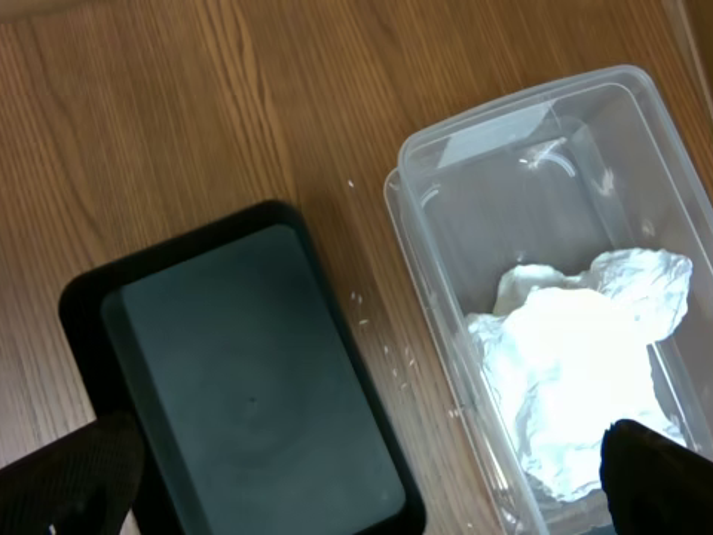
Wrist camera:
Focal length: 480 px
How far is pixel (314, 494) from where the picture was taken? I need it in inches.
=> 14.8 inches
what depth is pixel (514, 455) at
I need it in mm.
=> 325 millimetres
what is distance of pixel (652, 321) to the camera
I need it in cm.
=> 34.3 centimetres
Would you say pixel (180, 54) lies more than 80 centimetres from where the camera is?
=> no
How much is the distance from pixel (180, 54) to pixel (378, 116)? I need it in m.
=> 0.179 metres
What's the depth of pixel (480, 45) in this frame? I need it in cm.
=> 43.5 centimetres
